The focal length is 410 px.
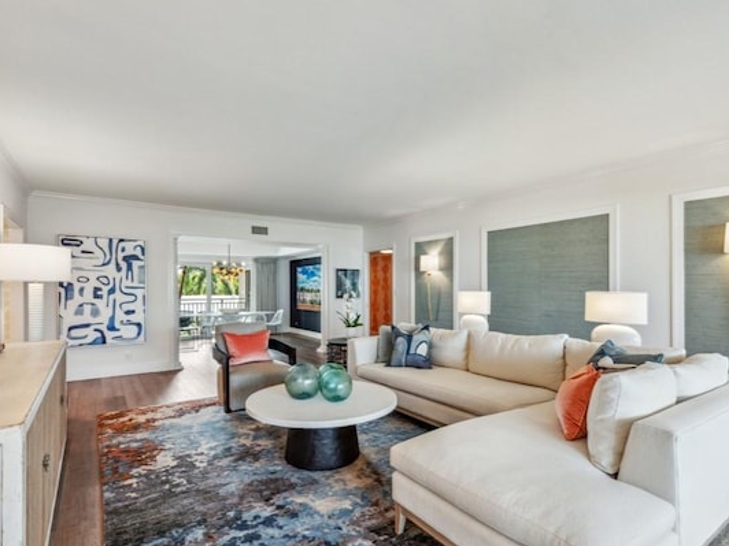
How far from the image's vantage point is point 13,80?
2.38m

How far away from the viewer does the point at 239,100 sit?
105 inches

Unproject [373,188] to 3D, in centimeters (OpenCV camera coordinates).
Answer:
(10, -104, 501)

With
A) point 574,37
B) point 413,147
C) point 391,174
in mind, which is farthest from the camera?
point 391,174

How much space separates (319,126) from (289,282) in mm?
8845

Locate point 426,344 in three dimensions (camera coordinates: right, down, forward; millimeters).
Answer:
(595, 688, 3891)

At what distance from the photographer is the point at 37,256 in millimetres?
3093

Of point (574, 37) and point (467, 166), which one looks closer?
point (574, 37)

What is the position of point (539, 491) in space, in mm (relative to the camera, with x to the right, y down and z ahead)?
(647, 815, 1495)

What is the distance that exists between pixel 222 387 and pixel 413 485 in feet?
8.86

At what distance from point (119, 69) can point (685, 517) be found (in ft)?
11.2

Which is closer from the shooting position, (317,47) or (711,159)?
(317,47)

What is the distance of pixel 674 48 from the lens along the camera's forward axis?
2.16 metres

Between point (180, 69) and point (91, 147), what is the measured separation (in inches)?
69.8

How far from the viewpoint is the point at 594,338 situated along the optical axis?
3.81m

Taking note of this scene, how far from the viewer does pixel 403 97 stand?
2.65m

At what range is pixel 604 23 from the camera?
1953 mm

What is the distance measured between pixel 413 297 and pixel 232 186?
11.4 ft

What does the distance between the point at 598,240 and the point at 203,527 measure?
4.44m

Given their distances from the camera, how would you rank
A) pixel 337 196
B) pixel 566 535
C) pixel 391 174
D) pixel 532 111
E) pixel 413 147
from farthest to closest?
pixel 337 196
pixel 391 174
pixel 413 147
pixel 532 111
pixel 566 535

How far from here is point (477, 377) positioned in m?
3.49

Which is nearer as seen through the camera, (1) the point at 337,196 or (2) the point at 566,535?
(2) the point at 566,535

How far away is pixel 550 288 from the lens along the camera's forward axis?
191 inches
